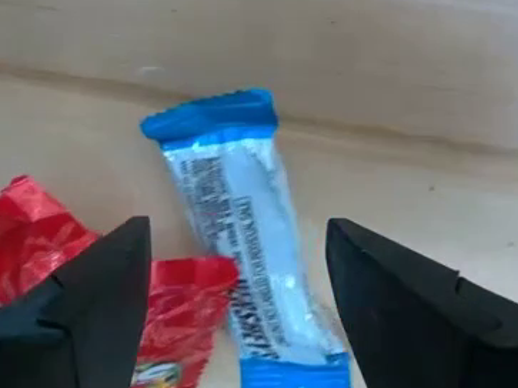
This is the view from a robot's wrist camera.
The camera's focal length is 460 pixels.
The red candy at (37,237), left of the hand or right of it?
left
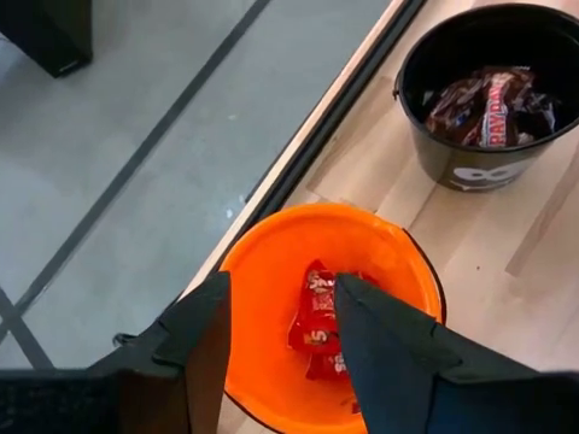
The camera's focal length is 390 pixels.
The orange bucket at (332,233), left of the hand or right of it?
right
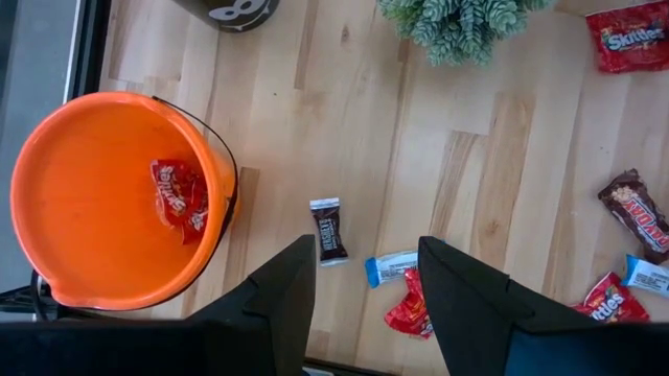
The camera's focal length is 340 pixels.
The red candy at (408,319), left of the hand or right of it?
right
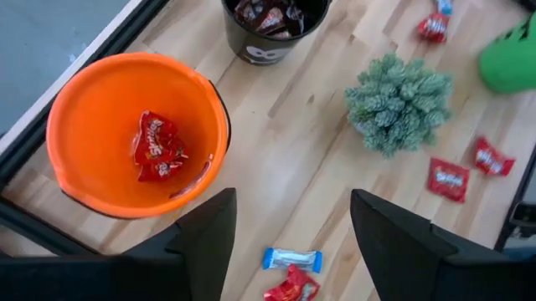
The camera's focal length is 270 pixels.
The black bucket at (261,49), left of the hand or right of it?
left
